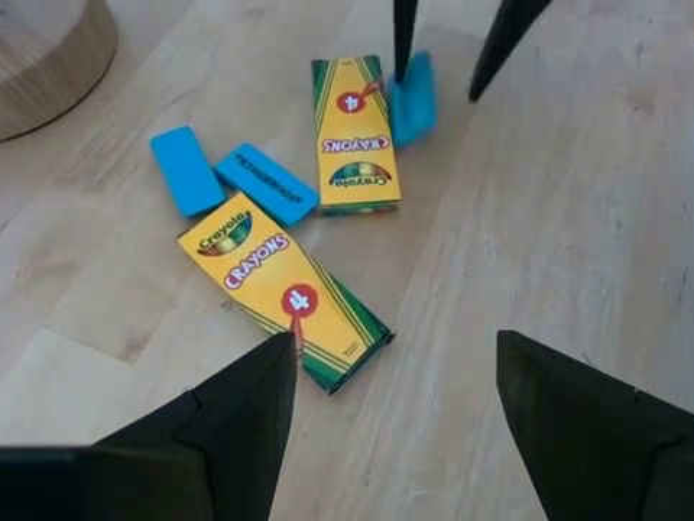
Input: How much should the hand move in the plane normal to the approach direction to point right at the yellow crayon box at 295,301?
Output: left by 3.2 cm, down by 2.4 cm
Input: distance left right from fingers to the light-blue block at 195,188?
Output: left by 8.3 cm
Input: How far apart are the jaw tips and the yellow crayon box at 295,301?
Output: ~8.9 cm
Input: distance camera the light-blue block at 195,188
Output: ~22.0 cm
